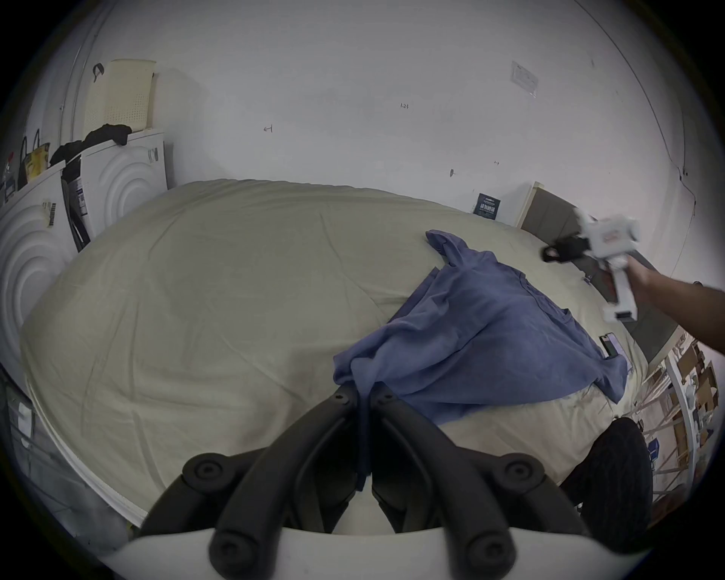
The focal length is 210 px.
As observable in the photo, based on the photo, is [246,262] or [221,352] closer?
[221,352]

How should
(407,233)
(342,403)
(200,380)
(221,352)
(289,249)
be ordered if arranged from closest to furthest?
(342,403) < (200,380) < (221,352) < (289,249) < (407,233)

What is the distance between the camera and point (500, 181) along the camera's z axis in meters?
1.018

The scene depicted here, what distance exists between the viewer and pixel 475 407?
21.3cm

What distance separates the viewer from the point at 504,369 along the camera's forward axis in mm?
244

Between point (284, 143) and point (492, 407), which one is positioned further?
point (284, 143)

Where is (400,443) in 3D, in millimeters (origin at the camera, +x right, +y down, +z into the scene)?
(13, 54, 63)

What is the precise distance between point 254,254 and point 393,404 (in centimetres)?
38.7

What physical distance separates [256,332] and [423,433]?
241 millimetres

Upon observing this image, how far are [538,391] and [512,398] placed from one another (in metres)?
0.063

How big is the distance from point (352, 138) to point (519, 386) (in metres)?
1.116

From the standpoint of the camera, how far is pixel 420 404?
197mm

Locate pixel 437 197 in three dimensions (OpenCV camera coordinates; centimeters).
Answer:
(41.7, -52.6, 108.8)

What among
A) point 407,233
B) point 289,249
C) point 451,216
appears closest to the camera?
point 289,249

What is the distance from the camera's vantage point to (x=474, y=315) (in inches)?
12.84

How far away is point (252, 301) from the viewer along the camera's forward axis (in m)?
0.284

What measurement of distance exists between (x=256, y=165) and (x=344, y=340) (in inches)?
42.73

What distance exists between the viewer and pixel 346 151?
0.913 meters

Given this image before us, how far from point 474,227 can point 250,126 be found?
3.794ft

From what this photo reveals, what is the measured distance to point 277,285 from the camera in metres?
0.321

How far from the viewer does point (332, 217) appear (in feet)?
1.861

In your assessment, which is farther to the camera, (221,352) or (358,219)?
(358,219)

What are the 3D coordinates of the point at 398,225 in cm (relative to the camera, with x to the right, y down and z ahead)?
(10.4, -18.9, 60.2)
